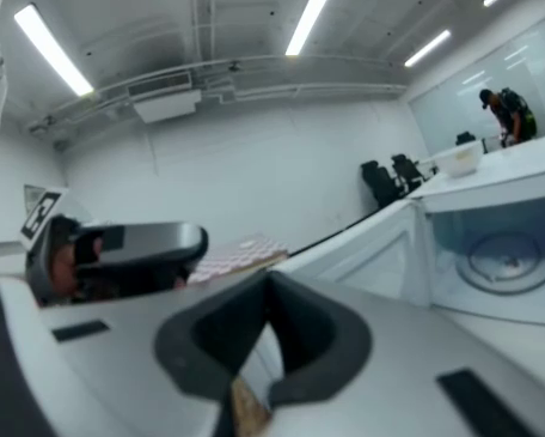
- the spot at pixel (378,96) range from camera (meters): 3.69
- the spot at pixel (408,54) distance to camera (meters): 2.82
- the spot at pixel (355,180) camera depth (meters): 3.38
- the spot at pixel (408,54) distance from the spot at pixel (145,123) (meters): 6.42
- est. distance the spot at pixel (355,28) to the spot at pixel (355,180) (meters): 3.17
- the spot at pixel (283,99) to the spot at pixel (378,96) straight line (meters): 2.80
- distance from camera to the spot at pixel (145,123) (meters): 2.48
